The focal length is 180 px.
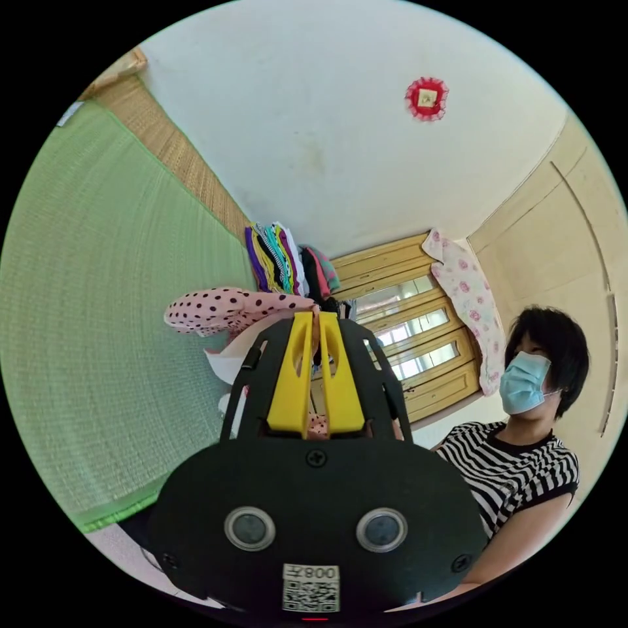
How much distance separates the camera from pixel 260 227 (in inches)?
46.12

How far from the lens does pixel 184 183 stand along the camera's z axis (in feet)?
1.74

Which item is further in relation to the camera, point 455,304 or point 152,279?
point 455,304

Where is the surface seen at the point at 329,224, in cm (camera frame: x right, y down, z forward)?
(13.4, -96.0, 170.2)

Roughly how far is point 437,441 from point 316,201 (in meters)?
3.34

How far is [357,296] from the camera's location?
94.34 inches

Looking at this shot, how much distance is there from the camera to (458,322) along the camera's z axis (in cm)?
223.4

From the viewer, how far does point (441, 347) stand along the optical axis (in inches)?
89.62

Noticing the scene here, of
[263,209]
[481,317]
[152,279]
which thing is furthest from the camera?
[481,317]

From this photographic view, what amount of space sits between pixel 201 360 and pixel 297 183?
1.27 m

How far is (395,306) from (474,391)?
193.4cm

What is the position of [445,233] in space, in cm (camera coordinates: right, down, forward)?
(209.9, -142.0, 236.2)

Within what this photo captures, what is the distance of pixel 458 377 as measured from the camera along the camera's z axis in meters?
2.18

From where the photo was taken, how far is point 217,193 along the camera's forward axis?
830mm

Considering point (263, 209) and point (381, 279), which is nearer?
point (263, 209)

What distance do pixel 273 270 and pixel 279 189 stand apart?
61.6cm

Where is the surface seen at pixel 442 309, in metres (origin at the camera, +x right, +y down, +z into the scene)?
(1.829, -0.158, 2.299)

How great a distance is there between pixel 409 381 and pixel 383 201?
2212 millimetres

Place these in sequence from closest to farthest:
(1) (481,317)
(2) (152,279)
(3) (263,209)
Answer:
1. (2) (152,279)
2. (3) (263,209)
3. (1) (481,317)

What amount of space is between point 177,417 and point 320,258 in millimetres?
1891

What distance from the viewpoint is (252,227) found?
3.827ft

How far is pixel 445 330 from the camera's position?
2.28m

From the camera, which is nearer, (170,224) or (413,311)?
(170,224)
